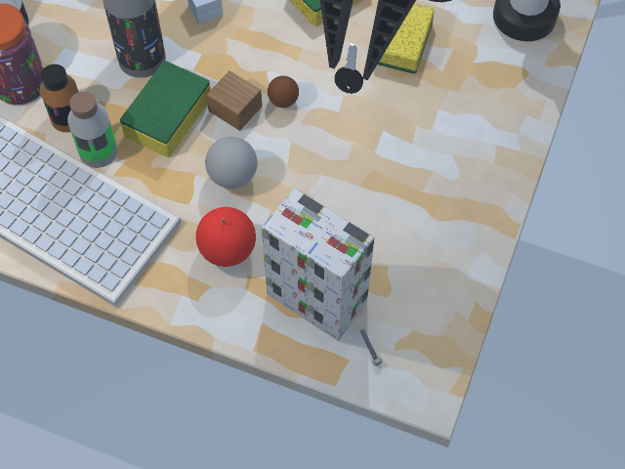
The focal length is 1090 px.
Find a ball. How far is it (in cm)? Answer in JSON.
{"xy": [230, 162], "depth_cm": 126.7}
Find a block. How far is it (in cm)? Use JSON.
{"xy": [234, 100], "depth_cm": 133.3}
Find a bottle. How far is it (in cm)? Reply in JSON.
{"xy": [58, 95], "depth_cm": 129.3}
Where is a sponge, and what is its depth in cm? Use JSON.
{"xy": [409, 41], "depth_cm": 138.4}
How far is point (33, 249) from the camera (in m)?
1.261
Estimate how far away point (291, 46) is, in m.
1.419
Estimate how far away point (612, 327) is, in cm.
194.4
